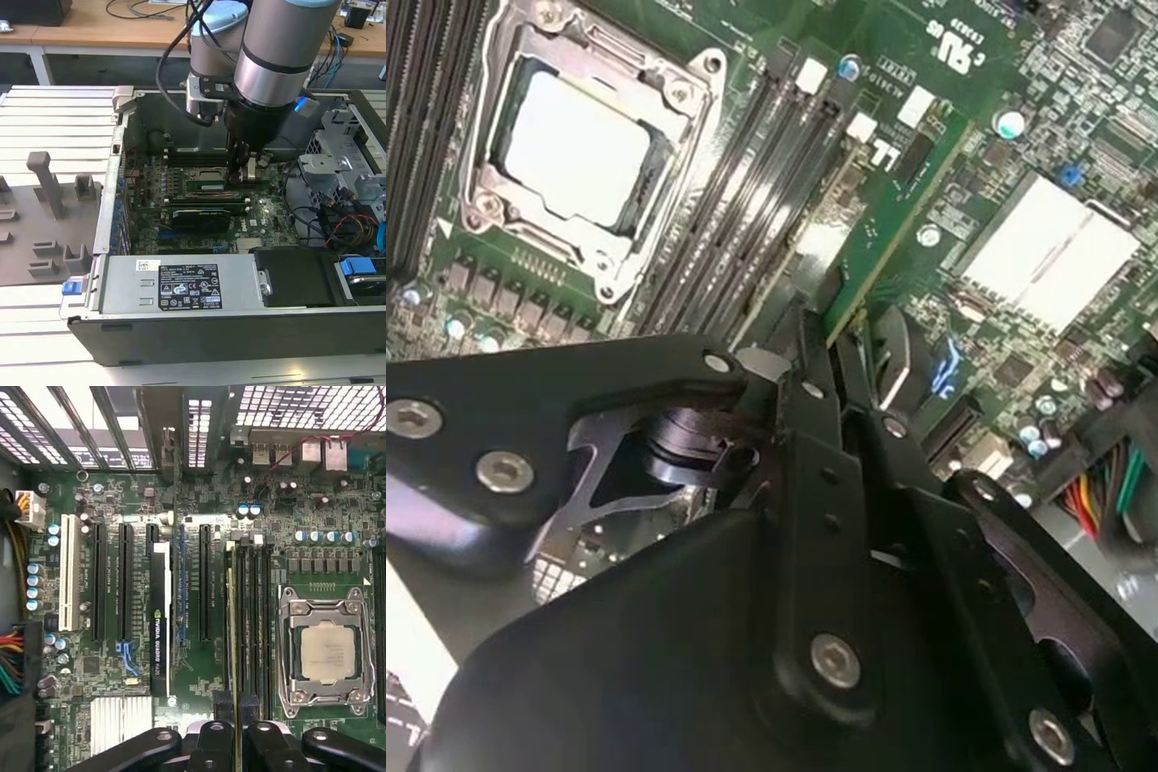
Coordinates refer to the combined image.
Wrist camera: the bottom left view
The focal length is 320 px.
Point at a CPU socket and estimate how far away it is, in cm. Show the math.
Pixel: (326, 654)
Edge pixels: (322, 600), (327, 704)
Apparent span = sqrt((327 - 322)**2 + (704 - 600)**2) = 104 px
Physical span ~ 8.2 cm
Distance from the camera = focal length * physical span / apparent span = 320 * 8.2 / 104 = 25.2 cm
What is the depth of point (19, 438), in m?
0.198
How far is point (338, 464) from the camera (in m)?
0.236
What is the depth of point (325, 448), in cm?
23.6
